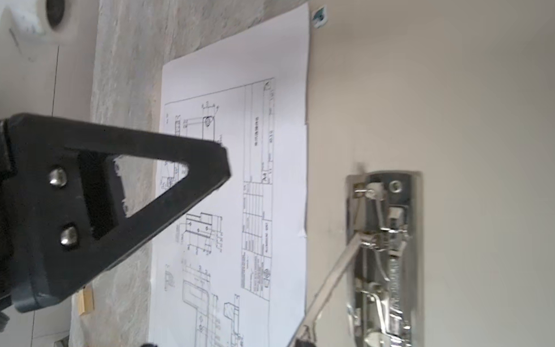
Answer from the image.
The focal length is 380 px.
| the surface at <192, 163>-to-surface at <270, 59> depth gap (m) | 0.128 |
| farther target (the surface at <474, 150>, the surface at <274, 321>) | surface at <274, 321> |
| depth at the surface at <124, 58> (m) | 0.493 |
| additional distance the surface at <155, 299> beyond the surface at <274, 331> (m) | 0.129 |
